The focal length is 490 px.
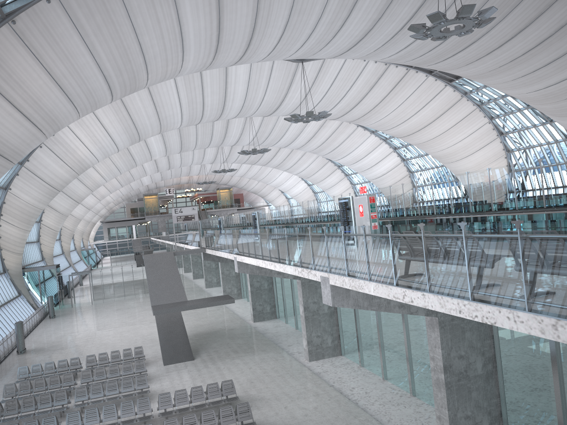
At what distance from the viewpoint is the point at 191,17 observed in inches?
942

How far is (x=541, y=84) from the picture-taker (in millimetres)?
35936

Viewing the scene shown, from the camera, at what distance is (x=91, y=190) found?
198ft

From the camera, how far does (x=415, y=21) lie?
2946 cm

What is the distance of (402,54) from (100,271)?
108ft

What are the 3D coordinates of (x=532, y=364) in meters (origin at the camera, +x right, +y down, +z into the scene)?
(5.78, 3.52, 11.37)

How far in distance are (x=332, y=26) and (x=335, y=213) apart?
442 inches

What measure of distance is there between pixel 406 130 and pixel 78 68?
124 ft

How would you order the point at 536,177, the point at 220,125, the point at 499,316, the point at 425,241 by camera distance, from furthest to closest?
the point at 220,125 → the point at 536,177 → the point at 425,241 → the point at 499,316

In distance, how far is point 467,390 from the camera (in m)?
12.2

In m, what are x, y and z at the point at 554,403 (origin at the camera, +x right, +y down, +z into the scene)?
(6.01, 4.23, 10.89)

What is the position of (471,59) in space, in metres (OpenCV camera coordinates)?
(13.17, -10.73, 34.41)

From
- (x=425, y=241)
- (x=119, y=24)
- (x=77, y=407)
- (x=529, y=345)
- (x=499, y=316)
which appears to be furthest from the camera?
(x=119, y=24)

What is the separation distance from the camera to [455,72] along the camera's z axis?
3844 centimetres

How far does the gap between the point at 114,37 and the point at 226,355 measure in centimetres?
1581

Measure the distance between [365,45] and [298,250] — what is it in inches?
901

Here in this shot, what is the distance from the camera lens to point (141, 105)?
39.9 meters

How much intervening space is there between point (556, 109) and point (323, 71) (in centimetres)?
1915

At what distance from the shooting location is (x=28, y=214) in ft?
133

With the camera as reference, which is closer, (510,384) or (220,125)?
(510,384)

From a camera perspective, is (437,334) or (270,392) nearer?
(437,334)

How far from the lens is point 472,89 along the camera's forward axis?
46.3 metres
